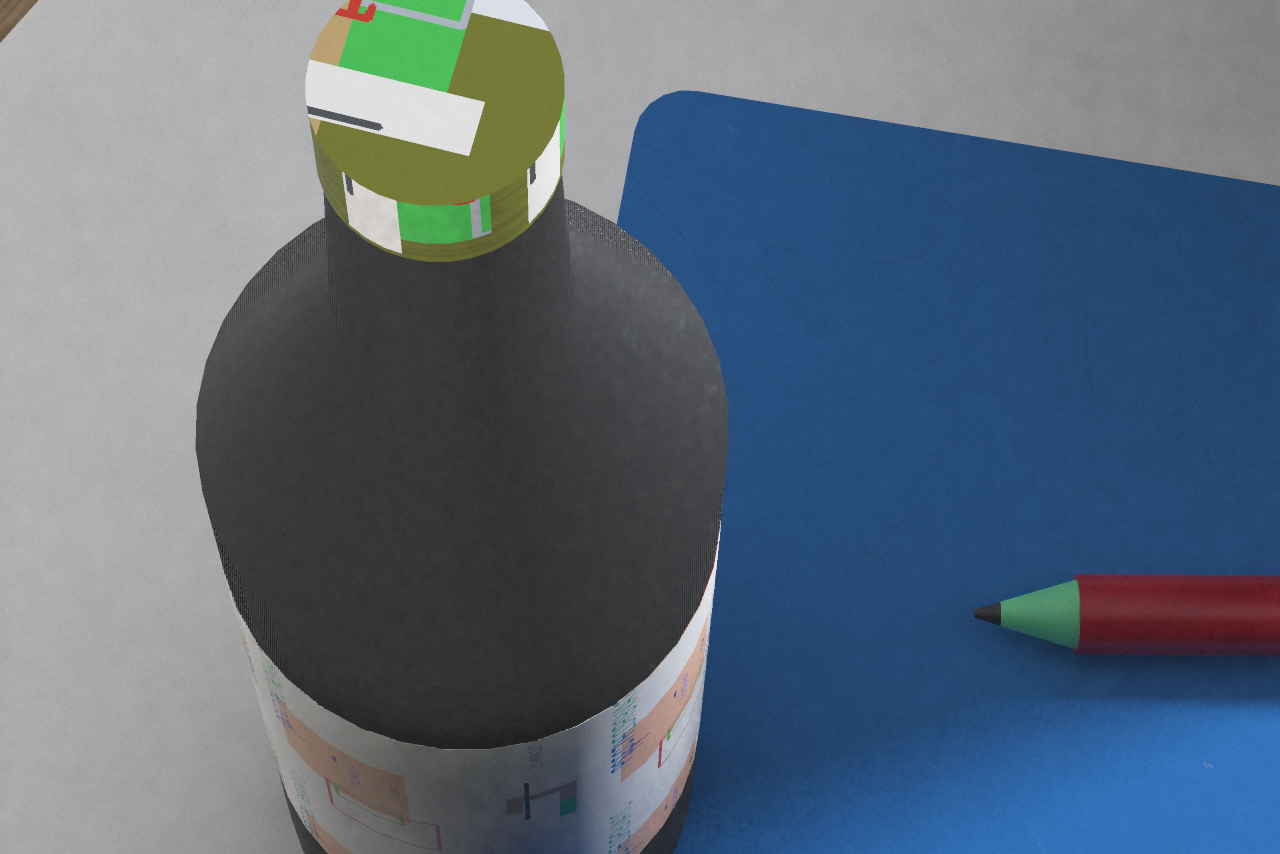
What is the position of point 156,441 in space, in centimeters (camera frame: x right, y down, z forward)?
(-9.2, 0.3, 76.8)

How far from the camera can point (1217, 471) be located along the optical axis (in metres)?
0.768

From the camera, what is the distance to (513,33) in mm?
466

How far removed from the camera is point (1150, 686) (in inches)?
29.67

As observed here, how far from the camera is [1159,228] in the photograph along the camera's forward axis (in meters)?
0.785

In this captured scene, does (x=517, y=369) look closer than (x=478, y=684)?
Yes

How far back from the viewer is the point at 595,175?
0.788 meters

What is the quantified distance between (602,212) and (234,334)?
0.228m

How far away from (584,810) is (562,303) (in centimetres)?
15.2

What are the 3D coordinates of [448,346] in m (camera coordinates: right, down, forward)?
(-0.024, -0.010, 0.500)

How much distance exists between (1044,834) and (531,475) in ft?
0.789

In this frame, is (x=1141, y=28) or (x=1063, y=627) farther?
(x=1141, y=28)

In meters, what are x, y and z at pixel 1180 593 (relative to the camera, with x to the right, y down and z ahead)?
(0.100, 0.031, 0.744)

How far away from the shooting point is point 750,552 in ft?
2.498

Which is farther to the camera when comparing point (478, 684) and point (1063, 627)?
point (1063, 627)

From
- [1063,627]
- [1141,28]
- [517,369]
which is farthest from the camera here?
[1141,28]

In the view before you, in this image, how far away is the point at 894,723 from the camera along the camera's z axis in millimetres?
750

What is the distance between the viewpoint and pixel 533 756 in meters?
0.601

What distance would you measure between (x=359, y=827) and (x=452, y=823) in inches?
1.14

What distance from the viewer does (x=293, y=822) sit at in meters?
0.736

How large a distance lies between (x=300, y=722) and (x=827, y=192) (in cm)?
21.3

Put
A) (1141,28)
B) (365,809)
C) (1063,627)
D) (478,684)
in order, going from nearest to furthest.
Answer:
(478,684) < (365,809) < (1063,627) < (1141,28)

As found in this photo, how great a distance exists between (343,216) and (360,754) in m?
0.154
